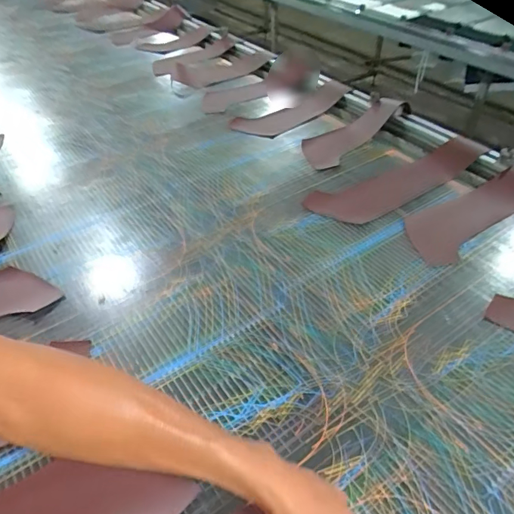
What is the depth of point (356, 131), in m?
1.091
